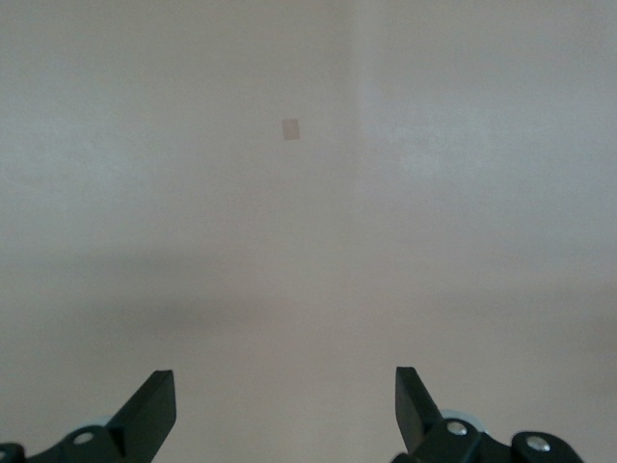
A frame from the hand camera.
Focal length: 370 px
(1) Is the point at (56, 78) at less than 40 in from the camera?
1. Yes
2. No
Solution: 1
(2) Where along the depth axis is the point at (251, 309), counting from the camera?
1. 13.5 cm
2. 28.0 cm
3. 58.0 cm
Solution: 3
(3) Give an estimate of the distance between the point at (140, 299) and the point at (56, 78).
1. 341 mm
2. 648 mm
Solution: 1
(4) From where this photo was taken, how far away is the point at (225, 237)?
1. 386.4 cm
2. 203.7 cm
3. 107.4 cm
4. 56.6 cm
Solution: 4
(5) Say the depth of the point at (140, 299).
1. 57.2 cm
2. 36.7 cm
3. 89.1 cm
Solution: 1
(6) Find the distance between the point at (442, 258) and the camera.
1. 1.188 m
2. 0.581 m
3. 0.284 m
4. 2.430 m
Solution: 2
